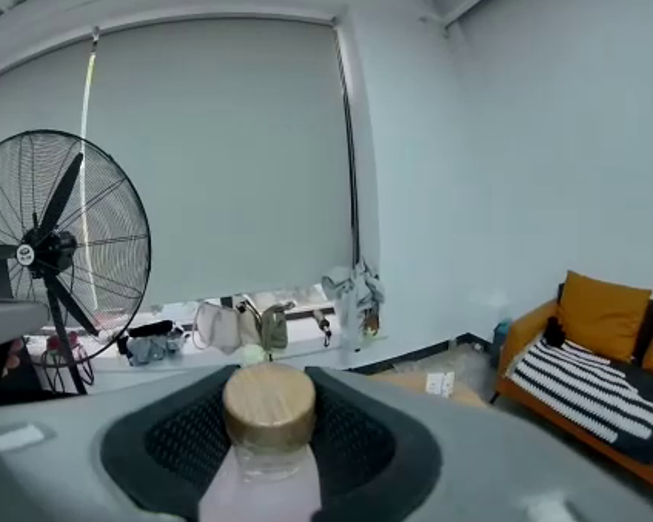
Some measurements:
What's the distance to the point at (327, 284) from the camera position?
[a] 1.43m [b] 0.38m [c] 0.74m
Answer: [a] 1.43m
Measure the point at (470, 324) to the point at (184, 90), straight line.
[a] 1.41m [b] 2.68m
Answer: [b] 2.68m
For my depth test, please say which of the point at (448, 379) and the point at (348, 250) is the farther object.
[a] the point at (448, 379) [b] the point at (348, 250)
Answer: [b] the point at (348, 250)
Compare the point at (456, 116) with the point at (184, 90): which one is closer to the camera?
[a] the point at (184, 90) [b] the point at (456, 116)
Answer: [a] the point at (184, 90)
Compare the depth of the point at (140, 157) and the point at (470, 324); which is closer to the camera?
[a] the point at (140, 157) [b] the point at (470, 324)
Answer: [a] the point at (140, 157)
